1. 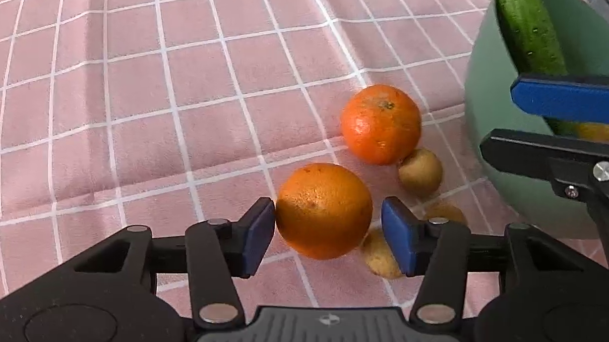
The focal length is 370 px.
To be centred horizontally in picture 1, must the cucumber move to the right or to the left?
Left

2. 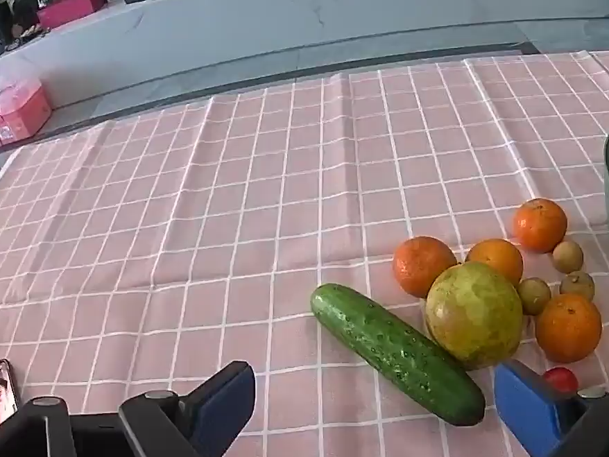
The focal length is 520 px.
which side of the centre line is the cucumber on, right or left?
Right

